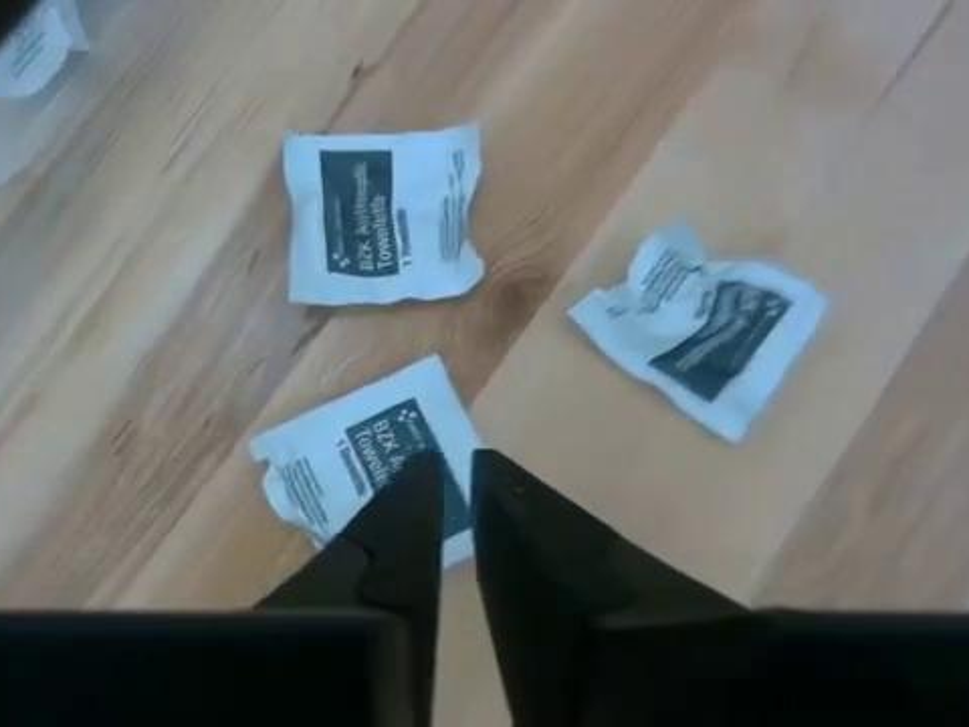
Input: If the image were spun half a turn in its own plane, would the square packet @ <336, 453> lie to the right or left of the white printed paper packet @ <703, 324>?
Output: right
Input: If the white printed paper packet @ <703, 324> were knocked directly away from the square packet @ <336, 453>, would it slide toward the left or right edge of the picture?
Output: right
